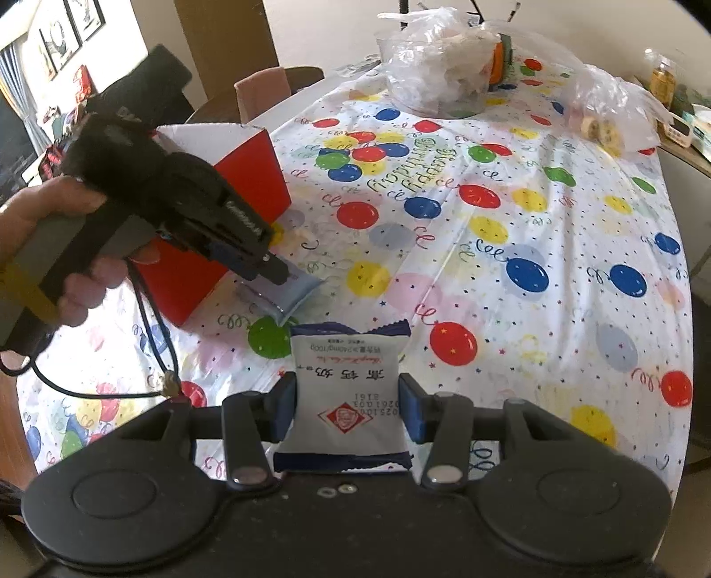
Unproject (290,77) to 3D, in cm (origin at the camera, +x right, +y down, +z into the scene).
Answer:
(-16.0, -61.6, 74.4)

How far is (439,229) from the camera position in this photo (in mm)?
321

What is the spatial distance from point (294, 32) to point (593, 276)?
4.039 feet

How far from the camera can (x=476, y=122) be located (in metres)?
0.447

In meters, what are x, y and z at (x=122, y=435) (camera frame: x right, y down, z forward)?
(-0.055, 0.032, 0.062)

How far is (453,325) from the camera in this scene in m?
0.258

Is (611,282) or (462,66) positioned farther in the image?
(462,66)

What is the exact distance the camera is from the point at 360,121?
494mm

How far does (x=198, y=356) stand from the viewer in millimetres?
275

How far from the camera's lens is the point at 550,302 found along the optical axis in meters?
0.253

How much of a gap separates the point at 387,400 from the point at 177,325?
0.255 m

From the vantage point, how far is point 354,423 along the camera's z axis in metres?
0.118

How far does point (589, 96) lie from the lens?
1.141ft

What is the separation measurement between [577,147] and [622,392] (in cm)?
40.2

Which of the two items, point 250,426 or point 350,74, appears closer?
point 250,426

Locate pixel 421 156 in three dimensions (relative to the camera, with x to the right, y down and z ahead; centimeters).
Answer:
(9.7, -19.5, 40.6)

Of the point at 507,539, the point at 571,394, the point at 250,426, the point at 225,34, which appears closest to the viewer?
the point at 507,539

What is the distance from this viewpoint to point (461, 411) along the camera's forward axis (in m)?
0.083

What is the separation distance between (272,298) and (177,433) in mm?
215

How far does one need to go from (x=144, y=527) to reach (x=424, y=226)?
32.9 centimetres

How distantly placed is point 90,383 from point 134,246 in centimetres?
23.8

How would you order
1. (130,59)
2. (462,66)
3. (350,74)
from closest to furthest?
1. (462,66)
2. (350,74)
3. (130,59)

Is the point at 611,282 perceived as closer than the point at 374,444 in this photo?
No
